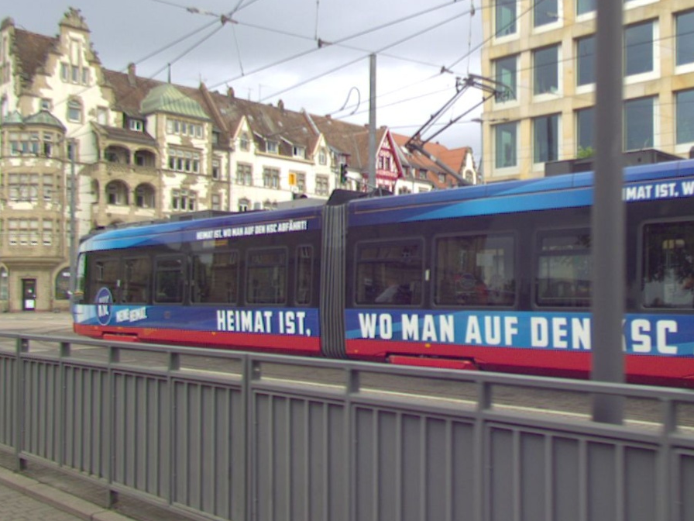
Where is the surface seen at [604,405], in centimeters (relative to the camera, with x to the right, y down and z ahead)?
(353, 194, 1025)

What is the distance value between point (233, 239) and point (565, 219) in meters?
8.81

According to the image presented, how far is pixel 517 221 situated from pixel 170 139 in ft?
215

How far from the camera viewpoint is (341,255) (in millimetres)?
15267

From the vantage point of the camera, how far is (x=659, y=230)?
33.6 ft

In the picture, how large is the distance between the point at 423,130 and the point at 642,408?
9.39 meters

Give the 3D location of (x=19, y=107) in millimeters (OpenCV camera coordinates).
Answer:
(-26816, -12293, 67789)

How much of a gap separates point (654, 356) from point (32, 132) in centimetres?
6529

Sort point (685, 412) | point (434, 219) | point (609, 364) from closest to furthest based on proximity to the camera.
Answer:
1. point (685, 412)
2. point (609, 364)
3. point (434, 219)

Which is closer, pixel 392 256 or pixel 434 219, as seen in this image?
pixel 434 219

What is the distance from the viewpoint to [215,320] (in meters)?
18.3

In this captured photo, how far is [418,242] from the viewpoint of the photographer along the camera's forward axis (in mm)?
13575

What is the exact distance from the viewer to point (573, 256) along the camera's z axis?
1121 cm

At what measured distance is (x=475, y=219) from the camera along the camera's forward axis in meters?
12.6

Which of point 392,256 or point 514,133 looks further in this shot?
point 514,133

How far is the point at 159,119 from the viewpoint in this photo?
2876 inches

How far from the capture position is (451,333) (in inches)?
509

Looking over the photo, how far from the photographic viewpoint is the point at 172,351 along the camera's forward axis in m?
20.0

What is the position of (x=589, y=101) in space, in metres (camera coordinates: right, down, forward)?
(0.81, -0.52, 2.51)

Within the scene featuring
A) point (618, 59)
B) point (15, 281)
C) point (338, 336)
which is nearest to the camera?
point (618, 59)

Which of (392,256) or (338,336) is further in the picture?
(392,256)

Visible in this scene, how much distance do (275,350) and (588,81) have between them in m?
14.5

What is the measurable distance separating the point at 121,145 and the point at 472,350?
62995 mm
